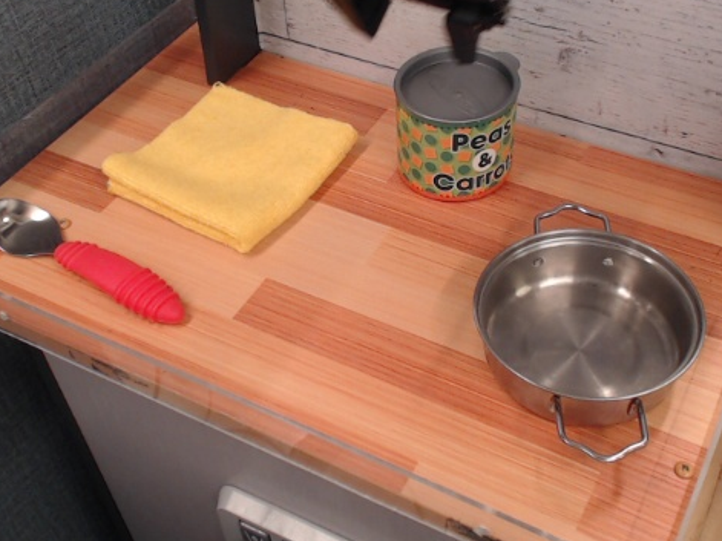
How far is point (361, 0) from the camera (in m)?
0.466
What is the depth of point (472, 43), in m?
0.441
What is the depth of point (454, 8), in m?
0.432
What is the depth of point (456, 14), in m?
0.427
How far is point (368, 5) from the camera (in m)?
0.477
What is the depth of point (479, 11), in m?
0.425
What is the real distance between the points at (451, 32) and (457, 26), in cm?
1.0
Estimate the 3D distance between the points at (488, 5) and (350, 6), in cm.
7.4
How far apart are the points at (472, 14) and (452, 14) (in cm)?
1.1
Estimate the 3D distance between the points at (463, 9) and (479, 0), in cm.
1.5
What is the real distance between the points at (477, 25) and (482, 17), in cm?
0.5
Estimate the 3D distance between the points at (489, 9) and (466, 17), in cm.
1.1
